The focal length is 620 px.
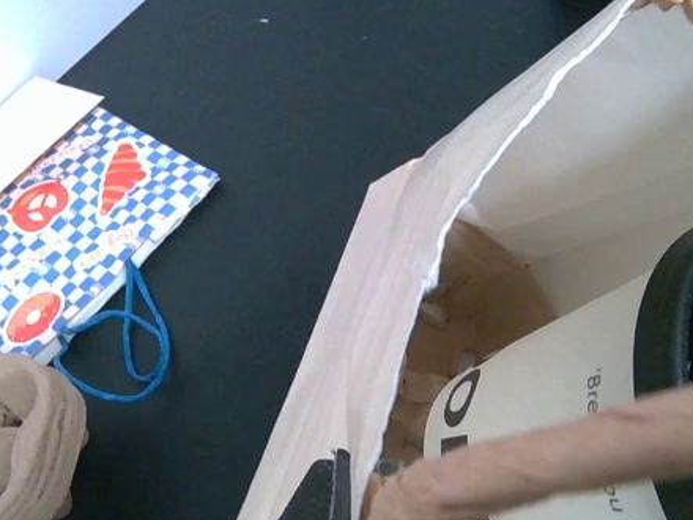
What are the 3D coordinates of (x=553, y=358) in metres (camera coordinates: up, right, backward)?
(-0.023, 0.049, -0.145)

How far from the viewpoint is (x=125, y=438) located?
0.410 m

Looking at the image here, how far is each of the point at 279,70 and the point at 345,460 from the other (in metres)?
0.527

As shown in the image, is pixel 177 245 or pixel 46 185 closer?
pixel 177 245

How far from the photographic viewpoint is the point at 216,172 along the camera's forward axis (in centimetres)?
51.9

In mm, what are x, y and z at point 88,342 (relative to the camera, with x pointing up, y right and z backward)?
(-61, -190, -454)

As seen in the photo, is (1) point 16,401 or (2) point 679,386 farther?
(1) point 16,401

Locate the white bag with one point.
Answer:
[367, 306]

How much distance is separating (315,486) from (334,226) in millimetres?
391

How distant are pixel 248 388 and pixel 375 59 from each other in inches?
12.30

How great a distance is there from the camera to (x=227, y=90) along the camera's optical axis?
1.872 feet

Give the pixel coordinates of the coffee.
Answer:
[556, 416]

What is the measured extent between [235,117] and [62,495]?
335 millimetres

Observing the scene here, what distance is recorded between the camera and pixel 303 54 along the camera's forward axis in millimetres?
576

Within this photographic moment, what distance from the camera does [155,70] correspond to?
0.609m

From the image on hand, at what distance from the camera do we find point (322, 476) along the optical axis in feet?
0.269

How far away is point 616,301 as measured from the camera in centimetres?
13.5

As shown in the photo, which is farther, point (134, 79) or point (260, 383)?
point (134, 79)

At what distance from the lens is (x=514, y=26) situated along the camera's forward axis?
539 millimetres
